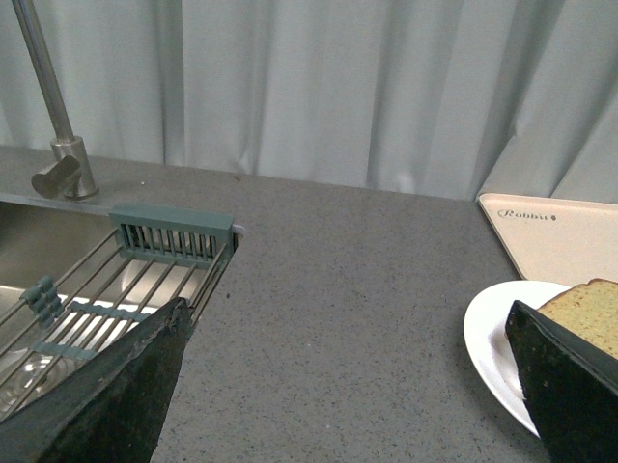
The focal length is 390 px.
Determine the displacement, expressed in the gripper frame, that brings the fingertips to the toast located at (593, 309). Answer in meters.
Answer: 0.266 meters right / 0.179 meters down / 0.206 meters forward
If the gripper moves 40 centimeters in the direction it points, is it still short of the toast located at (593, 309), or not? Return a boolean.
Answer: False
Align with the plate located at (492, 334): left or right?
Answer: Right
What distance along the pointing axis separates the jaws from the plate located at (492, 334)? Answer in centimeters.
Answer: 21.7 centimeters
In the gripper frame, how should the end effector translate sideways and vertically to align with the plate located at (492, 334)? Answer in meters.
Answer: 0.183 meters right / 0.222 meters down
